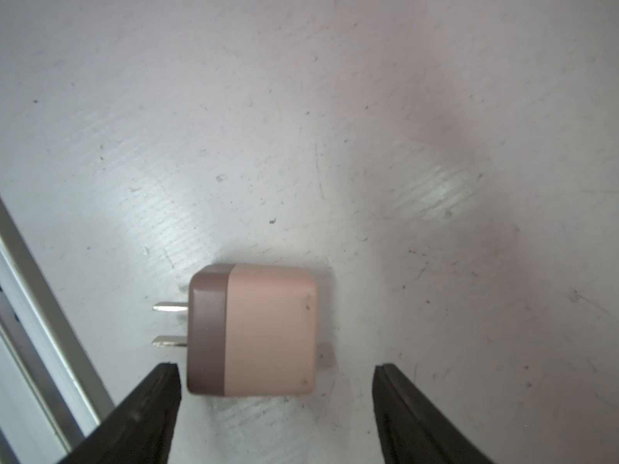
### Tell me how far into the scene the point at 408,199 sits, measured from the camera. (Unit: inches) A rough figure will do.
5in

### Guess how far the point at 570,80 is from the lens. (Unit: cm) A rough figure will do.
13cm

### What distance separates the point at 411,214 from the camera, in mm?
119mm

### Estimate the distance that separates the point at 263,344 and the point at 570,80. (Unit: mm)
167mm

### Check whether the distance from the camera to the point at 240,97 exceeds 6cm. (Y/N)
Y

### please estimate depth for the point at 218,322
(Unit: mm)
85mm

